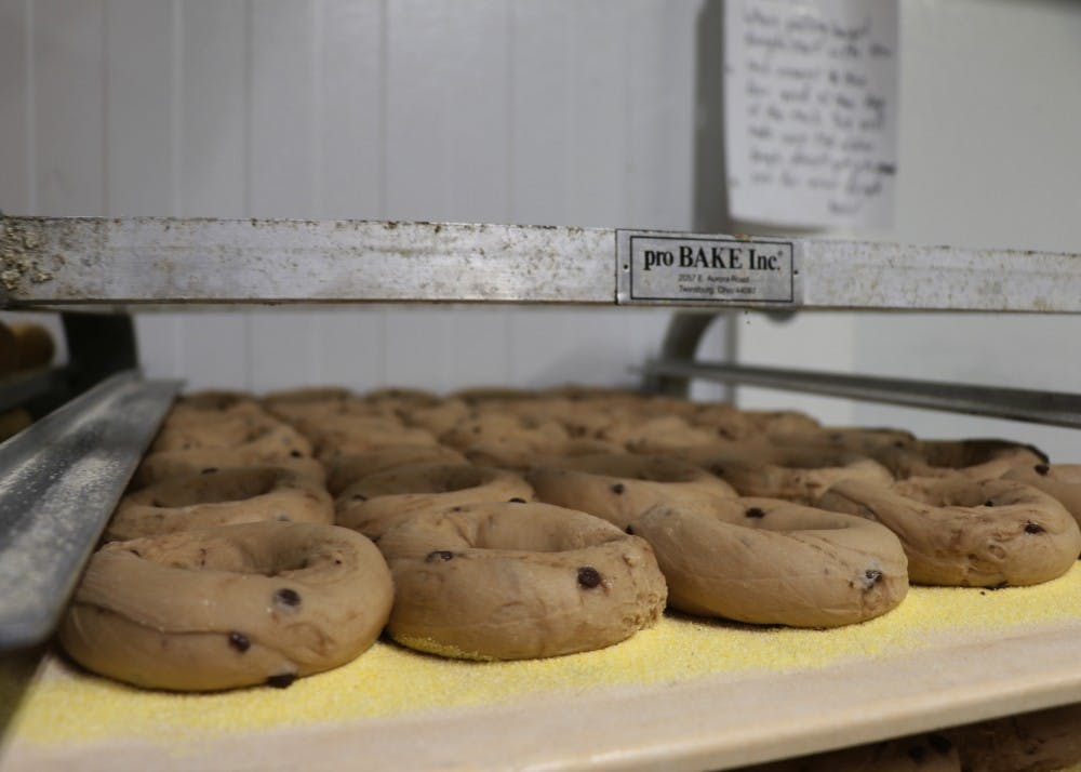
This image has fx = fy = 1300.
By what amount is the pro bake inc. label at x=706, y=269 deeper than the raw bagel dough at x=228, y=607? 8.1cm.
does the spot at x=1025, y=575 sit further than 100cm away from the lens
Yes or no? No.
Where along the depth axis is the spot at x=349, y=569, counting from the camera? 40.8cm.
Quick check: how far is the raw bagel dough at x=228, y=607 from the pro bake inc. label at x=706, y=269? 20.0cm.
